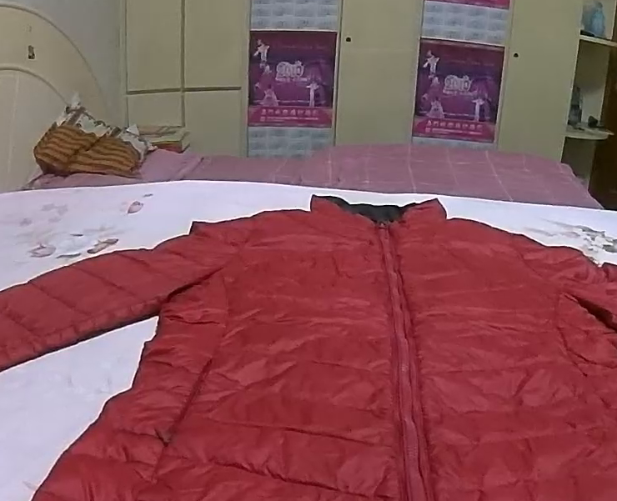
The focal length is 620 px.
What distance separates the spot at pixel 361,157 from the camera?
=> 7.5 feet.
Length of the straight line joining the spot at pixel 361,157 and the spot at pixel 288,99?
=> 2.4 feet.
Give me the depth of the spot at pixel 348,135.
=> 9.5 feet.
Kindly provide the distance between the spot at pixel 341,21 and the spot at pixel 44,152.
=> 4.7 feet.
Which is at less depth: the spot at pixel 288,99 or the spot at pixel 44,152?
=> The spot at pixel 44,152.
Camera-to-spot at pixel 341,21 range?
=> 8.9 feet.
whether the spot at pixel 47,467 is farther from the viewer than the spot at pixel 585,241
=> No.
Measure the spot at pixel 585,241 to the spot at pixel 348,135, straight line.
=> 7.0 feet.
